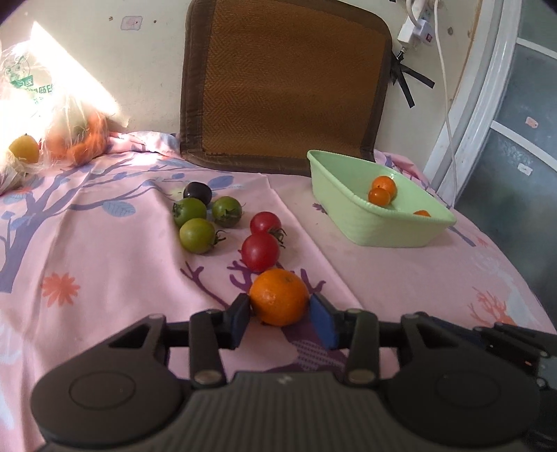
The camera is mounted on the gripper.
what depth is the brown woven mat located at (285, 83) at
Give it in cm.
38 cm
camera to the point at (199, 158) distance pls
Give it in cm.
36 cm
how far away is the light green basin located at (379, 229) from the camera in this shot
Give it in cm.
25 cm
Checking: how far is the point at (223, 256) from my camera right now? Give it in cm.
20 cm
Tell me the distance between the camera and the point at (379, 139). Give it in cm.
54 cm
